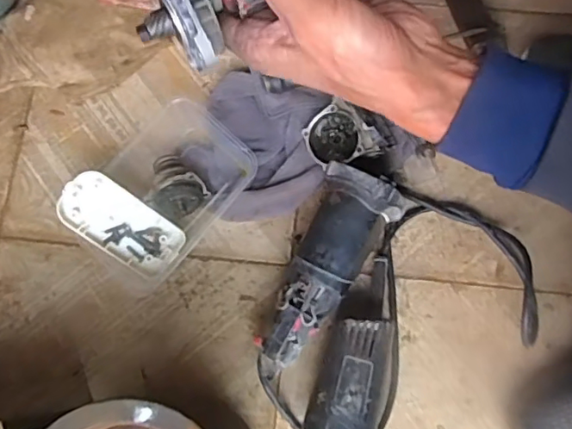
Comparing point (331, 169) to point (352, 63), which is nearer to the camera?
point (352, 63)

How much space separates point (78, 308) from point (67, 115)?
208 millimetres

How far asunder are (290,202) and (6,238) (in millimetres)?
294

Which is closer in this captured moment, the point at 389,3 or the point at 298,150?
the point at 389,3

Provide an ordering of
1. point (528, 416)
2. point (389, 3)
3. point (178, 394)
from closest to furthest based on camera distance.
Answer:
point (389, 3) → point (528, 416) → point (178, 394)

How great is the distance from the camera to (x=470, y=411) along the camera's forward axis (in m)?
0.507

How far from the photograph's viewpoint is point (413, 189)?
1.835ft

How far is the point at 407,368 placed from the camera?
52.2 cm

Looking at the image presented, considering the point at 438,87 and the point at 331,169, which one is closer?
the point at 438,87

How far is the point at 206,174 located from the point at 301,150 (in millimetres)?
99

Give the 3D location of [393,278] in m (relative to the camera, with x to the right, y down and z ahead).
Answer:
(0.104, 0.062, 0.537)

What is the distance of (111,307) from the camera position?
54.4 cm

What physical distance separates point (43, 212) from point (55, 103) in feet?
0.394

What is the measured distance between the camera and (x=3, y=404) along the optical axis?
52.7 cm

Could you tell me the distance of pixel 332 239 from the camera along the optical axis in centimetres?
48.5

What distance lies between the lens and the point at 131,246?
1.765 feet

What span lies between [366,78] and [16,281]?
43.6 cm

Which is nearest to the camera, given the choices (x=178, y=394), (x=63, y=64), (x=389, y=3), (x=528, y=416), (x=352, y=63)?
(x=352, y=63)

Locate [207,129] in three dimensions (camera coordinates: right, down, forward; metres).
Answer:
(-0.081, -0.088, 0.572)

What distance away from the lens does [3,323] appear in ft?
1.791

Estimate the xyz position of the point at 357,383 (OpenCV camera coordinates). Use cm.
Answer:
(6.0, 14.3, 46.8)

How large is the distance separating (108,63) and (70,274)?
0.745 feet

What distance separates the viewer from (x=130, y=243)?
53.7 cm
